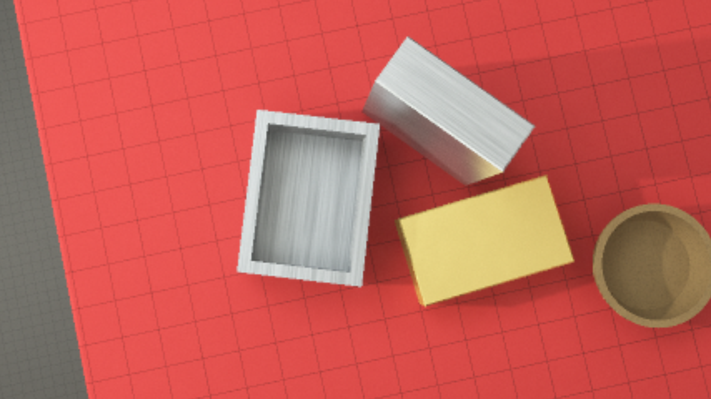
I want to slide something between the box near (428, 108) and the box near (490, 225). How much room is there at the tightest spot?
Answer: 7 millimetres
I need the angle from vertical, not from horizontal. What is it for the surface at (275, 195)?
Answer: 90 degrees
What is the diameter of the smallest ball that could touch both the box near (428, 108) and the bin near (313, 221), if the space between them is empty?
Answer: 5 millimetres
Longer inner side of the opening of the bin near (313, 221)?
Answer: 68 millimetres
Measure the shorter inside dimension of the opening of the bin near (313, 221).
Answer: 49 millimetres
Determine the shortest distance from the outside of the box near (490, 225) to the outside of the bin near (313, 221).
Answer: 15 millimetres
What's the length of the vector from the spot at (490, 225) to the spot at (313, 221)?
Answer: 90 millimetres
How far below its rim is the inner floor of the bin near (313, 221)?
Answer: 30 millimetres
